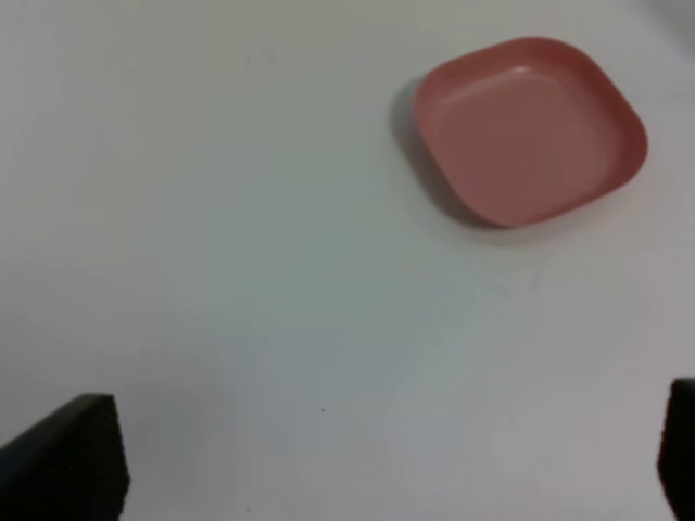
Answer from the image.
Question: Seen from the camera, which is farther off, the surface at column 652, row 114 or the surface at column 328, row 491?
Answer: surface at column 652, row 114

Question: Compute the depth of the surface at column 326, row 353 in camera coordinates. In meters, please.
Answer: 0.360

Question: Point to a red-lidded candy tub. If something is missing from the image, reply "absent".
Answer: absent

Question: Give a pixel on a pink dish, and its distance along the optical axis in meters. If something is missing from the image, reply "absent".
Answer: column 533, row 129, 0.438 m

